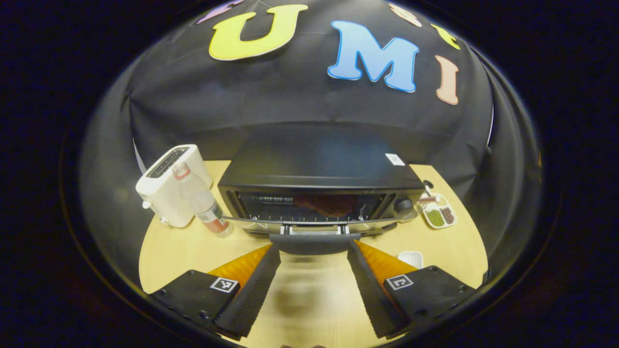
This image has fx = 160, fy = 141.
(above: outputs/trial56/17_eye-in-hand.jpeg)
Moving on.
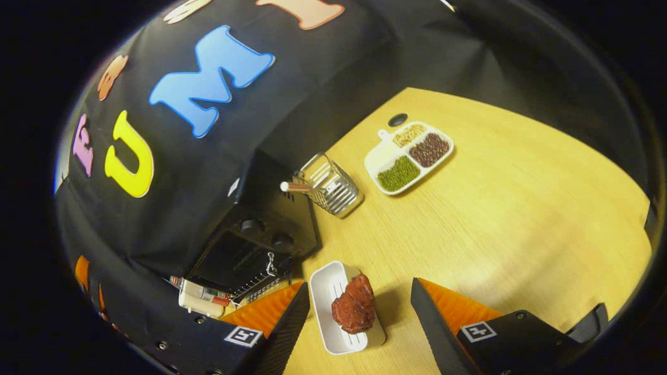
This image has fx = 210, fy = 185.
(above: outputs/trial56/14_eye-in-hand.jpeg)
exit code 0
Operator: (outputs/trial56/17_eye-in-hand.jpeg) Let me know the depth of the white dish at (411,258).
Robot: The white dish at (411,258) sits about 23.3 cm away.
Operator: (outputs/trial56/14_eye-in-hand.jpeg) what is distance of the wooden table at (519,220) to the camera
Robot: I'd estimate 15.5 cm.
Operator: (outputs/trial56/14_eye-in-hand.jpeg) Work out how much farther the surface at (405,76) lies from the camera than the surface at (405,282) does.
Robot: 28.8 cm more distance.
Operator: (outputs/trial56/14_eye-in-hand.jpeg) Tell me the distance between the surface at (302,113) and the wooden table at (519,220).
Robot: About 55.5 cm apart.
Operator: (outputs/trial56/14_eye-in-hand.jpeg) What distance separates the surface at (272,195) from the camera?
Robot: It's 35.5 cm away.
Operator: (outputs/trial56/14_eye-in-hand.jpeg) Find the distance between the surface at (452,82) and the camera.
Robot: Close to 47.7 cm.
